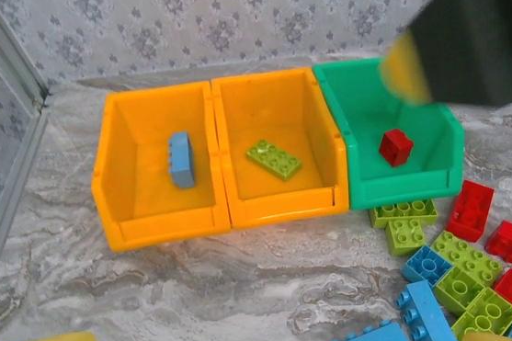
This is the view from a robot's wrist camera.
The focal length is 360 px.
If a laser dot intended for the lime green brick at (274, 159) fell on the small blue plastic brick at (182, 161), would the dot be off to the right or left of where it should be?
Answer:
left
If a box is put right beside the lime green brick at (274, 159) on its left-hand side in the picture, is it horizontally closer to the small blue plastic brick at (182, 161) than the lime green brick at (274, 159) is?
Answer:
yes
If the image were rotated by four quarter turns, would the red brick at (396, 146) sit on the left or right?
Answer:
right
